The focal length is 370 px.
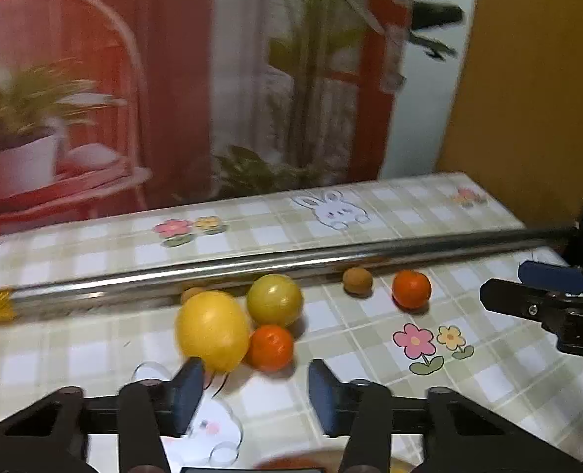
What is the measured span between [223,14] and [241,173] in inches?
11.89

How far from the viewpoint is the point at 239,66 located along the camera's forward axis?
567 mm

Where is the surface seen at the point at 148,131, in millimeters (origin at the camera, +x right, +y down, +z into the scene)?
(-232, -180, 562)

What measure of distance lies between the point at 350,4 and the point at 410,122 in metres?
0.553

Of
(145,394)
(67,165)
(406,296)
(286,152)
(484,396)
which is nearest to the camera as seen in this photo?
(145,394)

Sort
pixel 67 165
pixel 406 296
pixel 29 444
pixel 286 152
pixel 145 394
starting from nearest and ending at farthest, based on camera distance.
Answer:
pixel 29 444
pixel 145 394
pixel 406 296
pixel 67 165
pixel 286 152

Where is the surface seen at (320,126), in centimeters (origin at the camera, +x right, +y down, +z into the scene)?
(5.9, -21.7, 70.1)

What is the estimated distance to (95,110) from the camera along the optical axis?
49.7cm

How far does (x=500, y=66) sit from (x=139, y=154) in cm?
65.1

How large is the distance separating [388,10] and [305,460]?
2.434 feet

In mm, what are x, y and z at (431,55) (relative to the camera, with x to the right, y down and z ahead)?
(397, -510, 885)

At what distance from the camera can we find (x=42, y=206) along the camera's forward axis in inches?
20.86

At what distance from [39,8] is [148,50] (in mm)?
191

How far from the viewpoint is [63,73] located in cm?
43.5

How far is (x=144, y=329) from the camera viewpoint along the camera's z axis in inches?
11.41

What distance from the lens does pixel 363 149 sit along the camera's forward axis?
0.780 m

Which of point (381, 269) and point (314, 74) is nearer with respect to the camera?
point (381, 269)

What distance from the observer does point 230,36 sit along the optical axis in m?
0.530

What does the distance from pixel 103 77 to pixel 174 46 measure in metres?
0.120

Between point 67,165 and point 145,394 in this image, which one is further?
point 67,165

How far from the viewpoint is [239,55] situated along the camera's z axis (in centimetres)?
55.6

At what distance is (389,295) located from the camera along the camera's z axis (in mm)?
358

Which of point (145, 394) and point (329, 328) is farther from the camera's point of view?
point (329, 328)
